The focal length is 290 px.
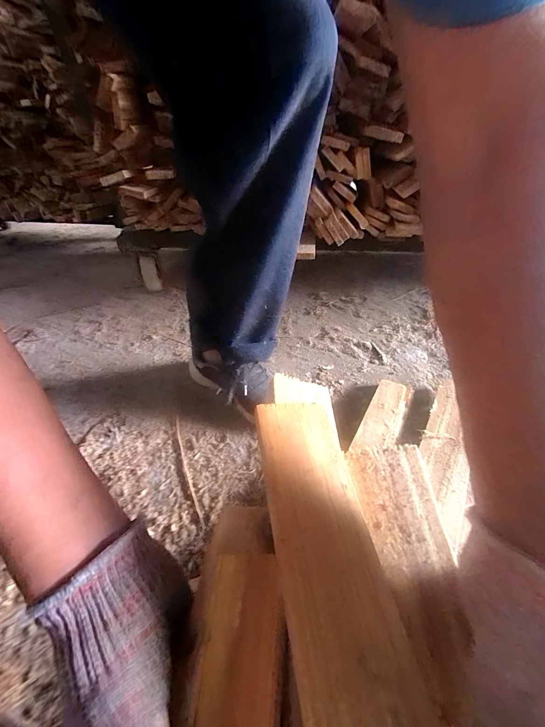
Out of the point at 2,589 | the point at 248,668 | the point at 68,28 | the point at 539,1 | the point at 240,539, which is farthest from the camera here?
the point at 68,28

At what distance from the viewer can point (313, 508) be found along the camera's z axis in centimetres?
19.5

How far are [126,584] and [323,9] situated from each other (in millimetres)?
445

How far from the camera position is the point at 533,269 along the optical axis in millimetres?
141

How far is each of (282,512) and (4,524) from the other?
0.517 ft

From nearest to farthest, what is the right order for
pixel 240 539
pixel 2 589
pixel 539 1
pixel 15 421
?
pixel 539 1 < pixel 15 421 < pixel 240 539 < pixel 2 589

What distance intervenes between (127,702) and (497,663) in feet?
0.555

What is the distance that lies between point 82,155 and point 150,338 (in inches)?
30.48

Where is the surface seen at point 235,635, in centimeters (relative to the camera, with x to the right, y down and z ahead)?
(-2.1, 15.6, 16.6)

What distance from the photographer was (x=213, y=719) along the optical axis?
146 mm

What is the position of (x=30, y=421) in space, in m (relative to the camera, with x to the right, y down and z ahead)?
(-0.163, 0.039, 0.195)

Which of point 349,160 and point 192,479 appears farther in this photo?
point 349,160

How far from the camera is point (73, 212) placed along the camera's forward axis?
1134 millimetres

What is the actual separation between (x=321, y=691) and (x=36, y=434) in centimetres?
21.7

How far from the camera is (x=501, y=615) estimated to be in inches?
5.36

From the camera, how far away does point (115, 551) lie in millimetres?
172

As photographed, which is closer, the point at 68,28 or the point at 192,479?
the point at 192,479

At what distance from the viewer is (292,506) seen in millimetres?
193

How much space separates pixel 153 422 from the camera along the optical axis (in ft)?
1.766

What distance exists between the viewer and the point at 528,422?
14.2 cm

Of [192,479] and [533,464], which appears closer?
[533,464]

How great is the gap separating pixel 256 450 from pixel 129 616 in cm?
32.7

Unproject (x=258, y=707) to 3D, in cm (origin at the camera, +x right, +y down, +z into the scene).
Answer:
(-0.7, 16.9, 14.3)
